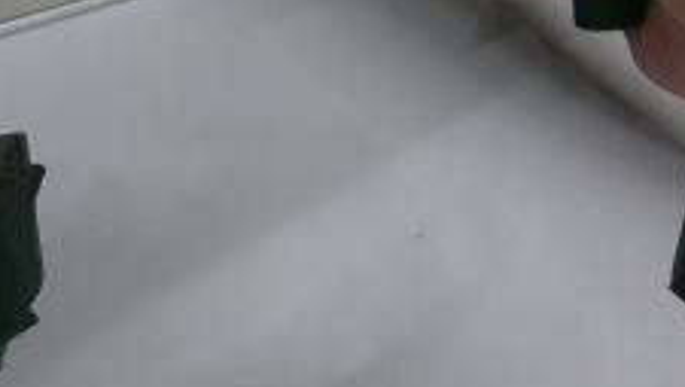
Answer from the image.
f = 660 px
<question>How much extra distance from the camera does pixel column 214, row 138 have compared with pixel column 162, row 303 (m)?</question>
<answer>about 0.030 metres</answer>
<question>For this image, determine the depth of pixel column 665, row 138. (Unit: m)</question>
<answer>about 0.249 metres</answer>
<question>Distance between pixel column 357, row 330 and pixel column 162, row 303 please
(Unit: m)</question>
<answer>about 0.046 metres</answer>
